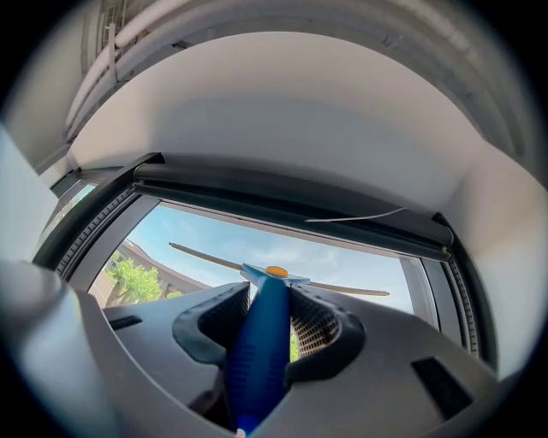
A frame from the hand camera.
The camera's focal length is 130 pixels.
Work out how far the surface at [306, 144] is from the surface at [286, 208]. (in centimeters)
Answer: About 13.7 cm.
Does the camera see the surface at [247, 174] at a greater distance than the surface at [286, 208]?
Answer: Yes.
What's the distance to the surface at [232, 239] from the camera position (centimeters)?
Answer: About 31.3 cm.
